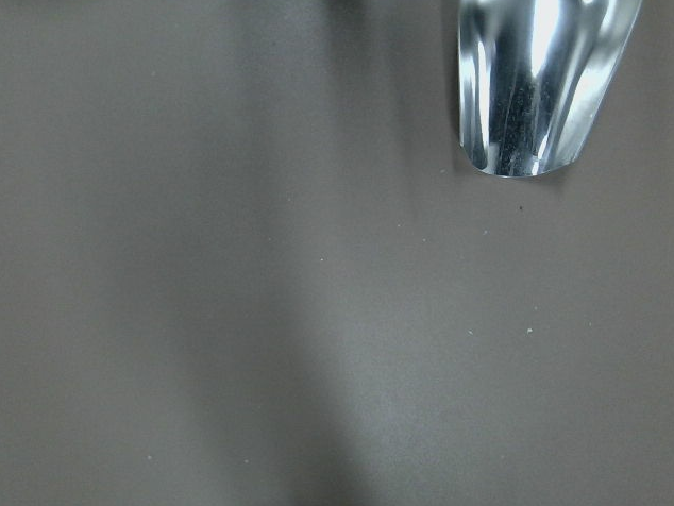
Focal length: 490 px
How much distance separates the camera from point <124, 30>? 0.307 meters.
Distance of point <136, 26> from the lens? 0.307 meters.
So how far away from us is point <50, 252> in this picture? 0.323 meters.
How far is point <192, 488> from where the picture was taken? 0.337 meters.
What's the range from the camera to point <295, 488>? 0.335 meters.
What depth does the camera see point <634, 168> at? 0.307 meters.
